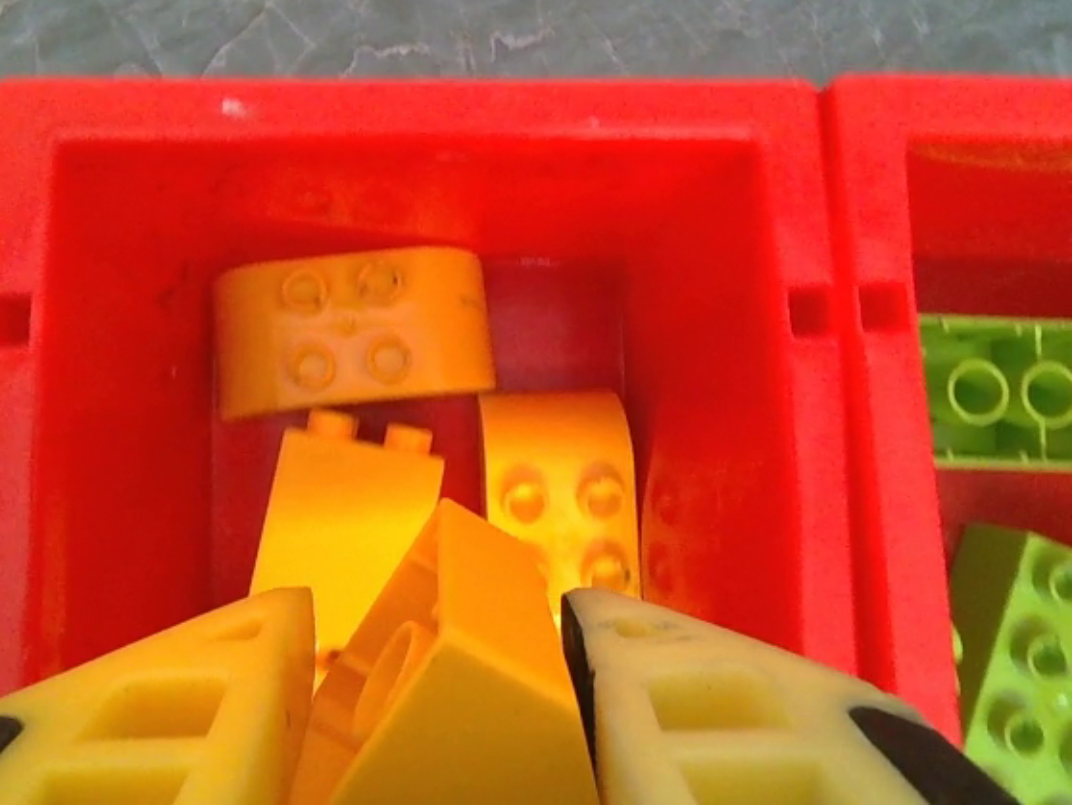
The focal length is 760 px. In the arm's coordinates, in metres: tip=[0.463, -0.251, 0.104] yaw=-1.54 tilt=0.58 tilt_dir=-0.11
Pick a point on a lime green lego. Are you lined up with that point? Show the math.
Lime green lego: at (998, 371)
Where the gripper would land: (457, 625)
Gap right in the image ≈ 0.121 m
Gap up in the image ≈ 0.034 m
Image right, in the arm's axes = (cos(yaw), sin(yaw)) = (cos(-1.54), sin(-1.54)) = (0.031, -1.000)
Image up, in the arm's axes = (-sin(yaw), cos(yaw)) = (1.000, 0.031)
Move = gap right × image right + gap up × image up = 0.121 × (0.031, -1.000) + 0.034 × (1.000, 0.031) = (0.038, -0.120) m
New position = tip + move = (0.463, -0.251) + (0.038, -0.120) = (0.501, -0.371) m
Distance to move = √(0.038² + (-0.120)²) = 0.126 m
Lined up (within 0.02 m)? 0.126 ≥ 0.02, so no
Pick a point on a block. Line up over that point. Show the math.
Block: at (373, 325)
Where the gripper would land: (457, 625)
Gap right in the image ≈ -0.012 m
Gap up in the image ≈ 0.046 m
Image right, in the arm's axes = (cos(yaw), sin(yaw)) = (cos(-1.54), sin(-1.54)) = (0.031, -1.000)
Image up, in the arm's axes = (-sin(yaw), cos(yaw)) = (1.000, 0.031)
Move = gap right × image right + gap up × image up = -0.012 × (0.031, -1.000) + 0.046 × (1.000, 0.031) = (0.046, 0.013) m
New position = tip + move = (0.463, -0.251) + (0.046, 0.013) = (0.509, -0.238) m
Distance to move = √(0.046² + 0.013²) = 0.048 m
Lined up before moving (within 0.02 m)? 0.048 ≥ 0.02, so no
